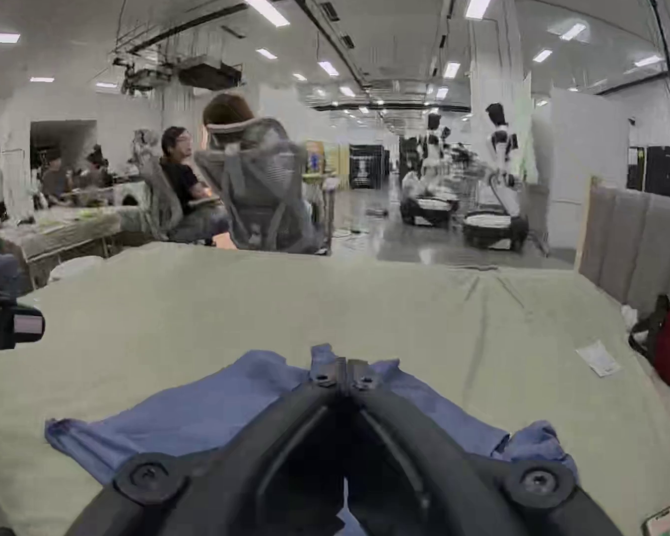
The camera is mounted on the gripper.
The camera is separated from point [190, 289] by 0.81 metres.
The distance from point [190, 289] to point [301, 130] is 7.33 metres.
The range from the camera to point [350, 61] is 6.38 metres.
